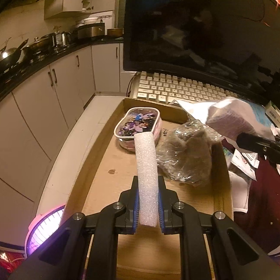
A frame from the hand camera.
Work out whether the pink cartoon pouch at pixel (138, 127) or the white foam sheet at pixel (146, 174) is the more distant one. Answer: the pink cartoon pouch
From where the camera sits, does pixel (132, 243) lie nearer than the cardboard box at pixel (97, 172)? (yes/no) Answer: yes
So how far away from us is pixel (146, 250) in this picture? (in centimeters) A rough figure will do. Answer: approximately 12 cm
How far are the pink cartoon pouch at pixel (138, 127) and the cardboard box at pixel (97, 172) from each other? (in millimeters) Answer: approximately 99 mm
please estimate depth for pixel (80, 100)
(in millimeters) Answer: approximately 1307 mm
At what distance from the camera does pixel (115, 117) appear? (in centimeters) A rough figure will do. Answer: approximately 25 cm
